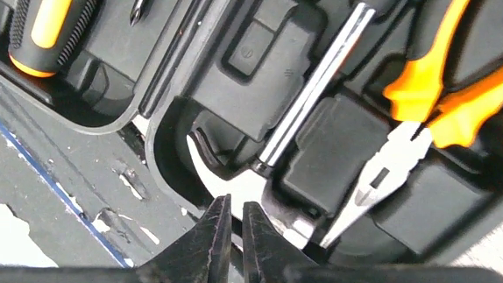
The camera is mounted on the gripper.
Left or right: which lateral move takes the gripper away from the pliers seen at x=471, y=105?
left
After a forward step of 58 millimetres, would the gripper's fingertips sit beyond the pliers seen at x=471, y=105? (yes/no)
yes
